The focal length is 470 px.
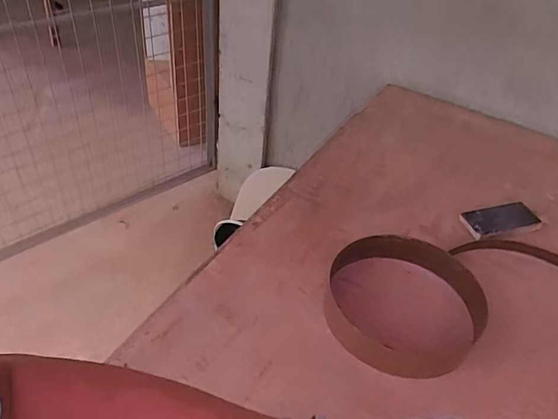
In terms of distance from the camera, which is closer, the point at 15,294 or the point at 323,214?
the point at 323,214

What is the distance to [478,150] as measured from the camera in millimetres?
1020

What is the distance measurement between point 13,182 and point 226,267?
1.006 m

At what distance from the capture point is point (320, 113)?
1470mm

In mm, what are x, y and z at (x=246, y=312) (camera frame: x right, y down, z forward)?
(-46, 148, 674)

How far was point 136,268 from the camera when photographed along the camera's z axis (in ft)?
5.721

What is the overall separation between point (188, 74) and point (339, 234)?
959 millimetres

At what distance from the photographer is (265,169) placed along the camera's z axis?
1.653 metres

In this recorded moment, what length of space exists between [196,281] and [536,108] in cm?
93.6

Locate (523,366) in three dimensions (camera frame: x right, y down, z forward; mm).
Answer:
(333, 215, 638)

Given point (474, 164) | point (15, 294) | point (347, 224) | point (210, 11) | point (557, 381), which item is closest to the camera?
point (557, 381)

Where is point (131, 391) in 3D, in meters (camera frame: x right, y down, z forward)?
(-0.090, 0.110, 0.283)

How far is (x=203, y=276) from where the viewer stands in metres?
0.717

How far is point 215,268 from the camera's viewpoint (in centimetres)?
72.7

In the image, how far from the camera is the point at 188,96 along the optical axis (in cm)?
160.9

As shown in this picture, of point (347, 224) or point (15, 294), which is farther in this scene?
point (15, 294)

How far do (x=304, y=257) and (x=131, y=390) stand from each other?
19.28 inches

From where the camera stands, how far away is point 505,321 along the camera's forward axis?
692 mm

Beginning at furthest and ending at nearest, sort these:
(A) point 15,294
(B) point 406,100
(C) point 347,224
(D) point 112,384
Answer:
1. (A) point 15,294
2. (B) point 406,100
3. (C) point 347,224
4. (D) point 112,384

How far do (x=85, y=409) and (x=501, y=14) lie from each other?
114.2 cm

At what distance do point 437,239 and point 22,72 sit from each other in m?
1.372

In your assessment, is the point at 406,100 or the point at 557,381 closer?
the point at 557,381

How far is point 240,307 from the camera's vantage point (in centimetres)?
67.7
